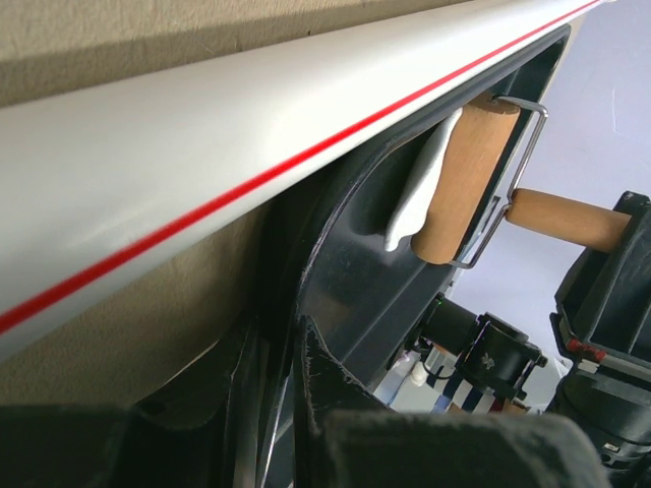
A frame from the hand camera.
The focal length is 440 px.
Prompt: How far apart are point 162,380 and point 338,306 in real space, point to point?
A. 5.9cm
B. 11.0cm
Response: B.

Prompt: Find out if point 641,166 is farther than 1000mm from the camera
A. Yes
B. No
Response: B.

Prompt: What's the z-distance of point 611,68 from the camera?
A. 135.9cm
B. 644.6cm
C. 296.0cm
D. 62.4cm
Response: D.

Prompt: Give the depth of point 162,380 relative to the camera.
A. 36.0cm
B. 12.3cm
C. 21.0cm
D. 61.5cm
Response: B.

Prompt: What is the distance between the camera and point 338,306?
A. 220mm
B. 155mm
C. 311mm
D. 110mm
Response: A.

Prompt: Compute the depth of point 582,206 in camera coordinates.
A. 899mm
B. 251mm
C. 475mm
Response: B.

